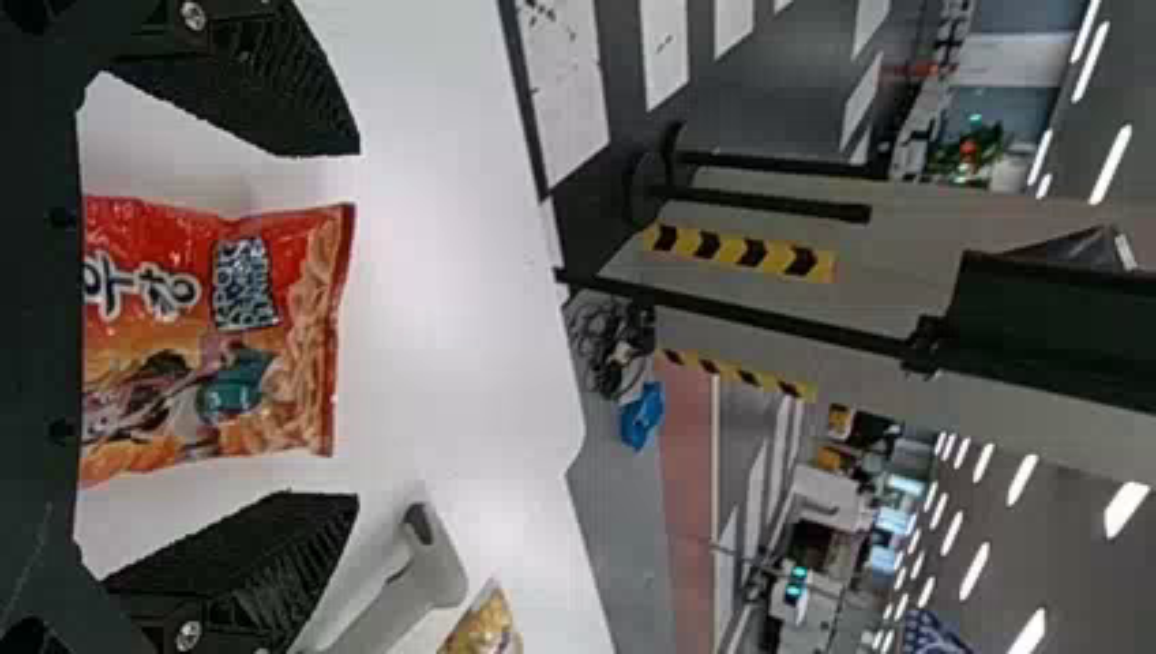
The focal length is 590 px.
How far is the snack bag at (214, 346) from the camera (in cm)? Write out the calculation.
Actual size ~ 13.2 cm
Endpoints: (211, 455), (219, 218)
Size in the image = sqrt((219 - 211)**2 + (455 - 218)**2) = 237 px
Depth = focal length * actual size / size in the image = 590 * 13.2 / 237 = 32.9 cm
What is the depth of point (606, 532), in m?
3.062
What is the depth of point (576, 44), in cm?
187.7
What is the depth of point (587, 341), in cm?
236.6
